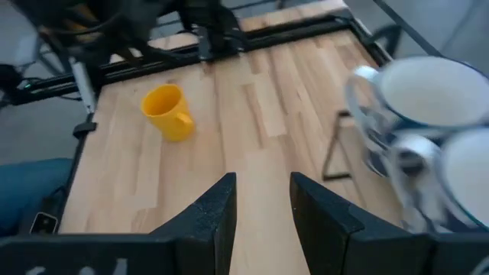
(1) Which side of the blue mug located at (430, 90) do I put my fingers on to slide it farther from the gripper, left or right, in the camera view?
Solution: left
(2) From the camera's view, does the handle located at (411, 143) add to the count of things on the gripper's right side?
Solution: yes
(3) With y measured downward from the top of the image, whose center has the lower y number, the blue mug or the handle?
Solution: the blue mug
(4) After a top-bottom mirror of this image, would the handle sit in the left or right half?
Solution: right
(5) Gripper's trailing side when heading for the blue mug, camera view: left or right?
Solution: left
